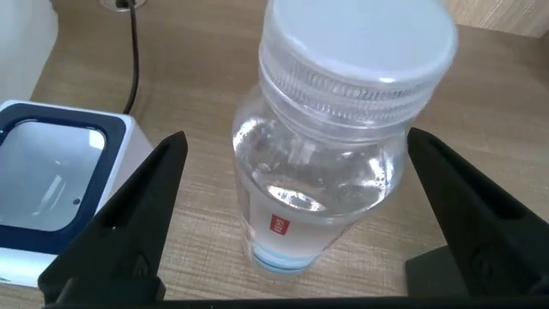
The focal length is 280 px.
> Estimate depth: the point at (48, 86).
Approx. 27.7 cm.
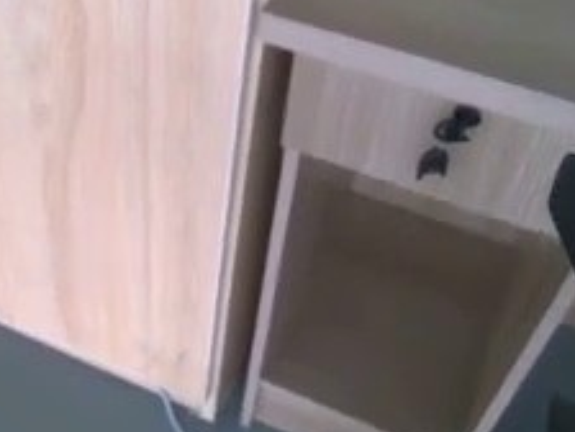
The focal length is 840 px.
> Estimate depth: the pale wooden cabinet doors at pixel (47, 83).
Approx. 78.7 cm.
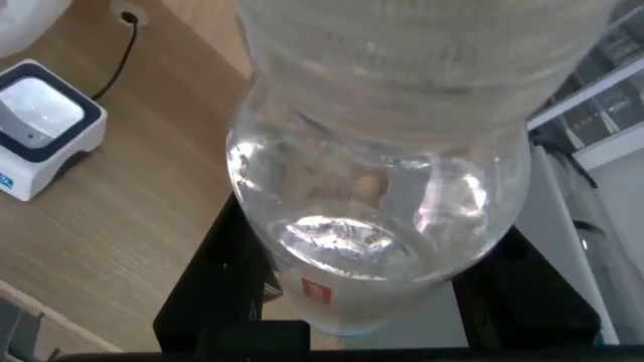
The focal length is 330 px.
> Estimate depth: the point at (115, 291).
Approx. 35.7 cm.
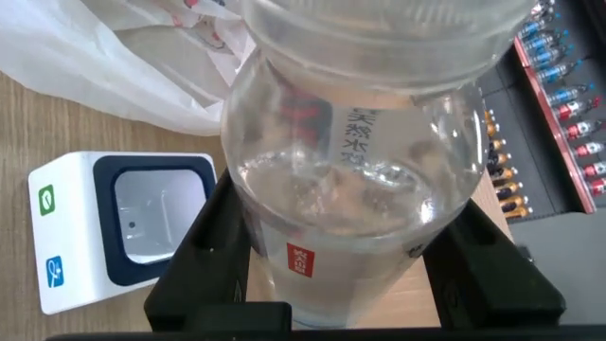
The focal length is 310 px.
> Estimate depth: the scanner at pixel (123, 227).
Approx. 19.8 cm.
